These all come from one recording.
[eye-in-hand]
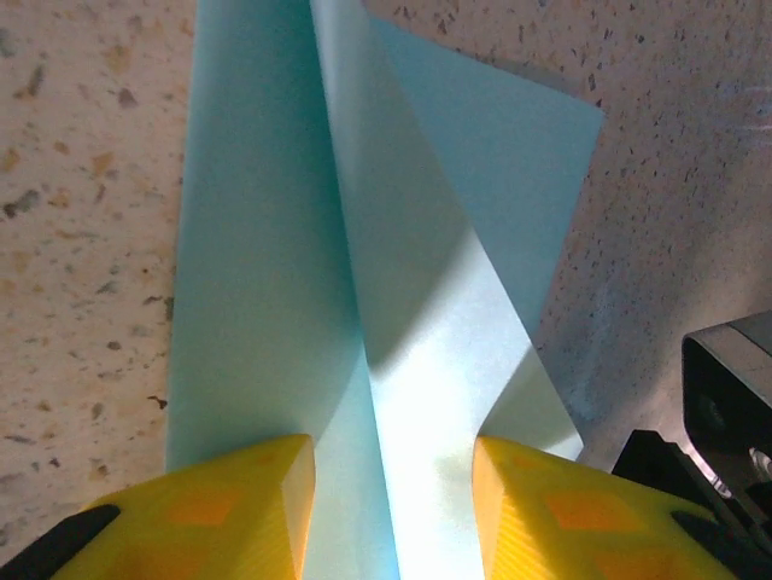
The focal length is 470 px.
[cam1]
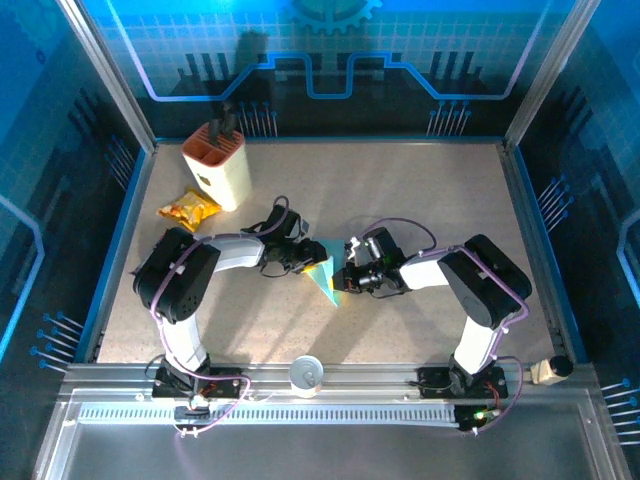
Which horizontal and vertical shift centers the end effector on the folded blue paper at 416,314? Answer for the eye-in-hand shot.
right 0.5 cm, up 2.5 cm

